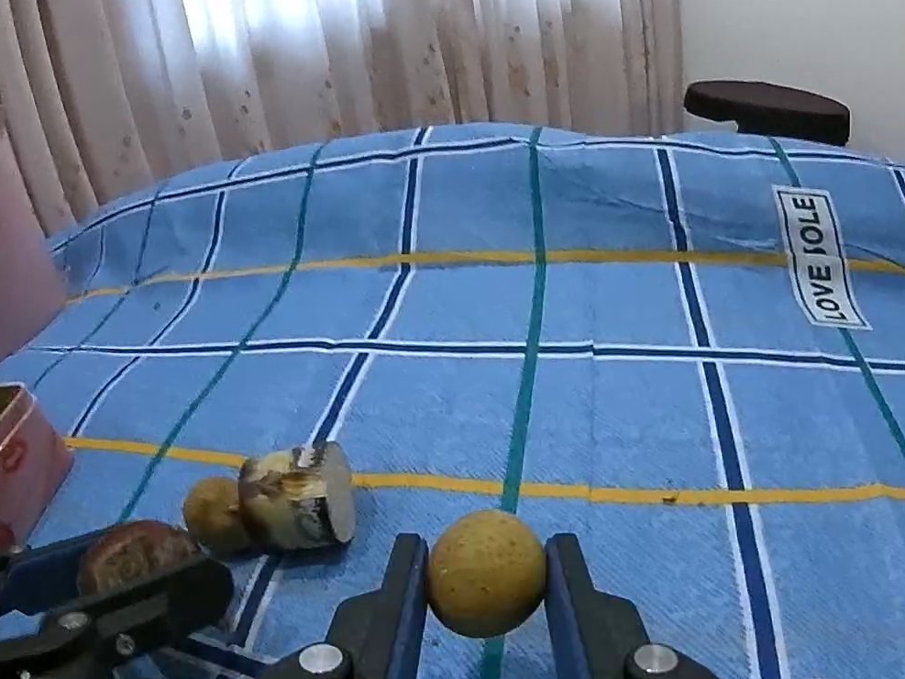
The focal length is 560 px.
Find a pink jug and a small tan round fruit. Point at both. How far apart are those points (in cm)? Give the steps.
Pink jug: at (3, 280), depth ≈ 33.0 cm
Small tan round fruit: at (486, 566), depth ≈ 10.8 cm
Difference in the image plane ≈ 41.6 cm
Depth difference = 33.0 − 10.8 = 22.2 cm
Straight-line distance = √(difference in the image plane² + depth difference²) = √(41.6² + 22.2²) = 47.2 cm
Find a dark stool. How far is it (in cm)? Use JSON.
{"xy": [777, 110], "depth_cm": 146.3}
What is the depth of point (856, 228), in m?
0.254
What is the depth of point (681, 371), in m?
0.222
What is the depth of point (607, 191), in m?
0.293
